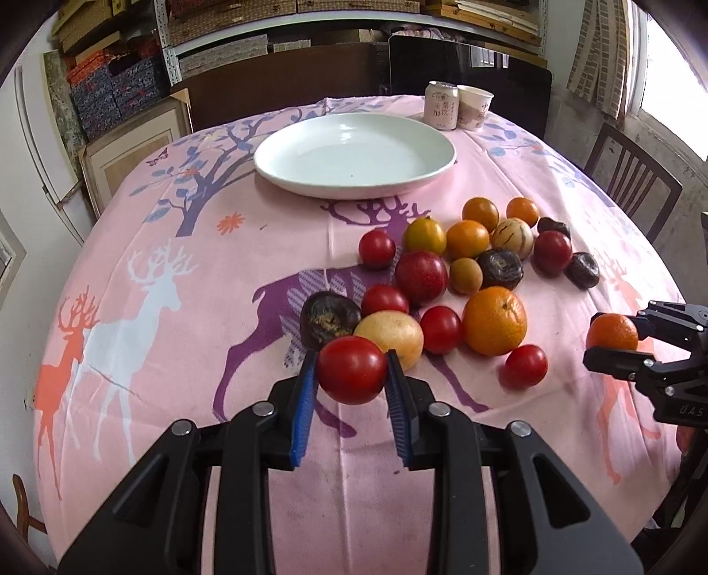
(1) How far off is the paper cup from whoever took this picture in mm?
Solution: 365 millimeters
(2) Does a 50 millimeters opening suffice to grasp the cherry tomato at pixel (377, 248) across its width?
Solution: yes
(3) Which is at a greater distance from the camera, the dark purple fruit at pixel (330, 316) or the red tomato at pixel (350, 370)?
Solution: the dark purple fruit
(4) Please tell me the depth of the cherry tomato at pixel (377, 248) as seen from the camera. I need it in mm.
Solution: 206 millimeters
